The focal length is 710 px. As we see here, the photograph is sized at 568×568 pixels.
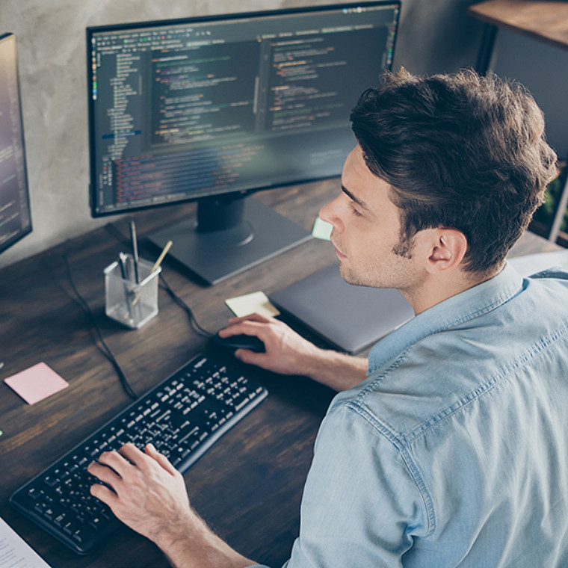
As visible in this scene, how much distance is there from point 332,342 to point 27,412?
57cm

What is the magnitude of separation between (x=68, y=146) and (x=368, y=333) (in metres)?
0.76

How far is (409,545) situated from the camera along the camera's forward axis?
0.84m

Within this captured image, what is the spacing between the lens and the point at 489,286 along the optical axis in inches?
37.8

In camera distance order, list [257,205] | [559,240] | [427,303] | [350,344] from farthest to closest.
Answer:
[559,240], [257,205], [350,344], [427,303]

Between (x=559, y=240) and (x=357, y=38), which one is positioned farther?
(x=559, y=240)

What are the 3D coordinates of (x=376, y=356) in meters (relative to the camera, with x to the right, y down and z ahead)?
(0.14, 0.11, 1.06)

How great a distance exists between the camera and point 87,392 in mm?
1236

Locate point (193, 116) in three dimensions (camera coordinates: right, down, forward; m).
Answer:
(-0.18, -0.33, 1.41)

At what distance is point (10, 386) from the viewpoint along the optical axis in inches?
48.4

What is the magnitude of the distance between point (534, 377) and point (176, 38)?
34.7 inches

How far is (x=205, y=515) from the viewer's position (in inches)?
41.2

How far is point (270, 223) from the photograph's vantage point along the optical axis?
1.71 meters

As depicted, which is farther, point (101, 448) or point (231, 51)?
point (231, 51)

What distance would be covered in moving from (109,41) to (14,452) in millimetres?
717

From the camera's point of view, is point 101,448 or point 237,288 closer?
point 101,448

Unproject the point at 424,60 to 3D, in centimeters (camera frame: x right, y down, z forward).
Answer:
(42, -67, 213)

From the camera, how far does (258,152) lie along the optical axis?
1538 mm

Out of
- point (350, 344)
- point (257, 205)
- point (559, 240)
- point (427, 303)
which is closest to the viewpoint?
point (427, 303)

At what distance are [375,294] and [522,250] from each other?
0.41m

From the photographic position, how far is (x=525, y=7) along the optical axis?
209 cm

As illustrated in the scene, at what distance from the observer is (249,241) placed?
1.63m

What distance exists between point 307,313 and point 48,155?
0.65 meters
